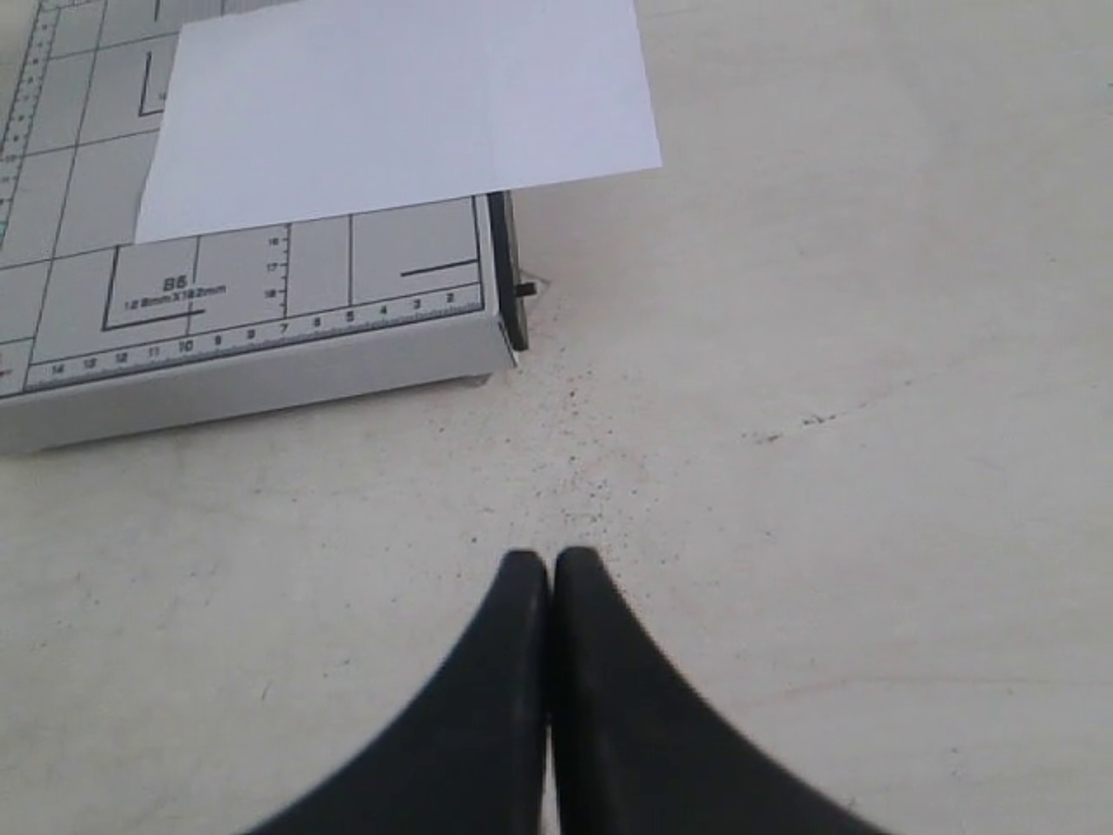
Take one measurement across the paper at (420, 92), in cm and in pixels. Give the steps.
True size ≈ 16.6 cm
Edges: (161, 130), (643, 61)
Size in the image = sqrt((643 - 161)^2 + (130 - 61)^2) = 487 px
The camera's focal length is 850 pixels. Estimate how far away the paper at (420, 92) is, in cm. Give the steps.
Depth = focal length * true size / size in the image = 850 * 16.6 / 487 = 29.0 cm
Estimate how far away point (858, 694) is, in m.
0.214
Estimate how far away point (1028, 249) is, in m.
0.263
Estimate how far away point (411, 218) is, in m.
0.262
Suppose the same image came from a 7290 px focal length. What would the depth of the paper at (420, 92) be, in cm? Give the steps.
Depth = focal length * true size / size in the image = 7290 * 16.6 / 487 = 248.5 cm
